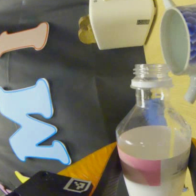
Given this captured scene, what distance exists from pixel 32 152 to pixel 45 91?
30.7 cm

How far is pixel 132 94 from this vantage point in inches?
20.85

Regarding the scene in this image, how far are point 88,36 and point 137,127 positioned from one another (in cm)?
41.7

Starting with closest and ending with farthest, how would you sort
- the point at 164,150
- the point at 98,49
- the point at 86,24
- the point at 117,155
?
the point at 164,150 → the point at 117,155 → the point at 86,24 → the point at 98,49

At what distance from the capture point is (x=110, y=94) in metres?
0.536

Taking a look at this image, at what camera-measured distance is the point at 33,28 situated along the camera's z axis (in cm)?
58.9

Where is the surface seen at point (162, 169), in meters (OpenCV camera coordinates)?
(0.041, 0.062, 0.095)

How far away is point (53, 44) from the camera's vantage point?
56.5 cm

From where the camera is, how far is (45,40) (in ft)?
1.877

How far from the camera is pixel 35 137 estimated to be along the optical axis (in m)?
0.576

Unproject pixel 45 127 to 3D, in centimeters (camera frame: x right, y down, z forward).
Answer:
(-21.4, 13.5, 56.8)

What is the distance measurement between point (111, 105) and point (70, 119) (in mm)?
167

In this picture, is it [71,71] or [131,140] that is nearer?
[131,140]

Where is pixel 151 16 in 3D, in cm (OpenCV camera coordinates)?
(11.2, -21.5, 28.9)

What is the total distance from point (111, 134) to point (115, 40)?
363 millimetres

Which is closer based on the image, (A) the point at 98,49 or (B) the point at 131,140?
(B) the point at 131,140

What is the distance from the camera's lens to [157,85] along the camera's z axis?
9.7 centimetres

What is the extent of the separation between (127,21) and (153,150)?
329mm

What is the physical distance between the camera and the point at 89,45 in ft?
1.777

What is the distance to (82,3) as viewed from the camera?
54.9cm

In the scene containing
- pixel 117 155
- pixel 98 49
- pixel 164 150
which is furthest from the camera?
pixel 98 49

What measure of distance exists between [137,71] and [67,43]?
20.59 inches

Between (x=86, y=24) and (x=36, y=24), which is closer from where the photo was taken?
(x=86, y=24)
